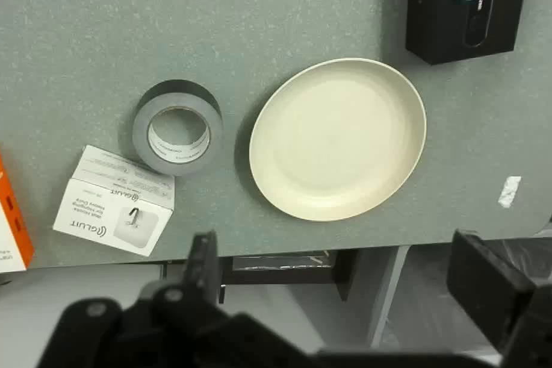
The white plate: how wide?
1. 9.8 inches
2. 0.9 inches
3. 2.1 inches
4. 4.5 inches
Answer:
1. 9.8 inches
Camera distance of the white plate?
1. 11.8 inches
2. 5.5 inches
3. 2.6 inches
4. 25.1 inches
Answer:
4. 25.1 inches
